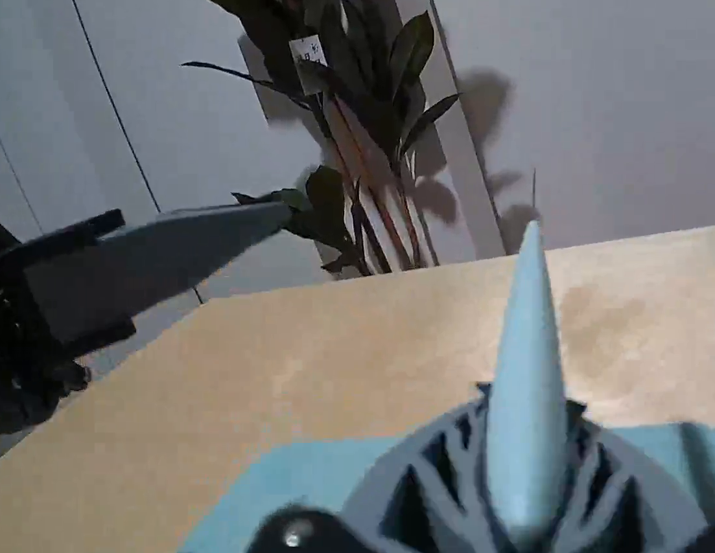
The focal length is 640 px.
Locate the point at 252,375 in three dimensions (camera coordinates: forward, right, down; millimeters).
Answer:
(534, -85, 79)

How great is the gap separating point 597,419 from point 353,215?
4.293ft

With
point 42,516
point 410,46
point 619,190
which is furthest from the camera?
point 619,190

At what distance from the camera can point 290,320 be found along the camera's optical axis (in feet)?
2.019

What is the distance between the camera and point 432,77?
1.621m

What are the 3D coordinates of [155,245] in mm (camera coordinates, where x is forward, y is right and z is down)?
(213, -64, -9)

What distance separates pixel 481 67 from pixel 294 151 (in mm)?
571

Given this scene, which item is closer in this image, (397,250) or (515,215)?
(397,250)

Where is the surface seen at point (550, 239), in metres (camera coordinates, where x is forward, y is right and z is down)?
(1.753, 0.537, -0.100)

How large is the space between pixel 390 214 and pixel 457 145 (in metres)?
0.255

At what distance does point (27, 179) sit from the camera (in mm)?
2507

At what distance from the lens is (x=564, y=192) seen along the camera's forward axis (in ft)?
5.460

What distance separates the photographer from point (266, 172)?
2.134 metres

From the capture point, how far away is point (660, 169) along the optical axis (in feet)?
4.902

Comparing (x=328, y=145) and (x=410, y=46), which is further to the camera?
(x=328, y=145)

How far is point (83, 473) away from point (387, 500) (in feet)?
1.528

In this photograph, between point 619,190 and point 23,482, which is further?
point 619,190

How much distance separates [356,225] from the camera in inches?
62.91

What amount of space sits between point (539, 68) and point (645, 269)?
49.80 inches

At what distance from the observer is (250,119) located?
207.2cm

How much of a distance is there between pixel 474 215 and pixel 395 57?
18.60 inches

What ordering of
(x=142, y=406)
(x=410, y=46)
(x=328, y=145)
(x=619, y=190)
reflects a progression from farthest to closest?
1. (x=328, y=145)
2. (x=619, y=190)
3. (x=410, y=46)
4. (x=142, y=406)

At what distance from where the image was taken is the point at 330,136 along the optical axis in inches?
62.20
